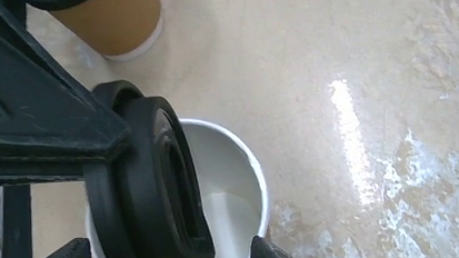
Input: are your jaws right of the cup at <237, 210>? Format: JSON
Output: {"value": false}
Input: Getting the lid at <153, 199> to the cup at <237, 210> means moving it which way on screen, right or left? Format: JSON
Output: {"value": "right"}
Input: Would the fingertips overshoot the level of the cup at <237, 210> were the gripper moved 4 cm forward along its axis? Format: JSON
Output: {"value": false}
